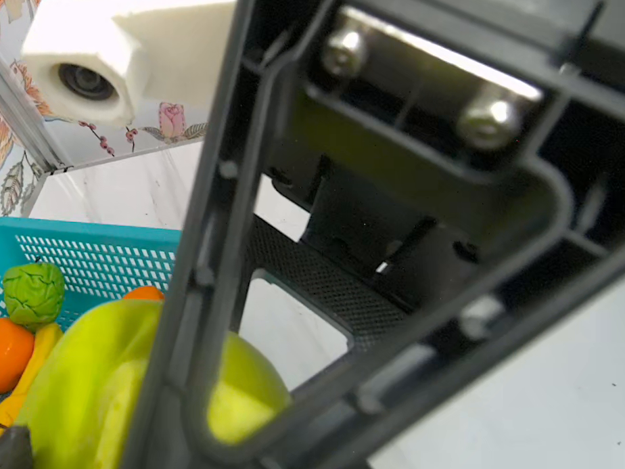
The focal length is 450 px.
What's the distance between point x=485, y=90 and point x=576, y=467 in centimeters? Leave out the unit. 36.5
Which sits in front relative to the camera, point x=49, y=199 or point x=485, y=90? point x=485, y=90
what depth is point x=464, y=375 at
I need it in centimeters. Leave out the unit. 6.5
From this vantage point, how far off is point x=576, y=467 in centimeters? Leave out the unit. 37.0
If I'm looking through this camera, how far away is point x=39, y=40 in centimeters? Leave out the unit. 10.7
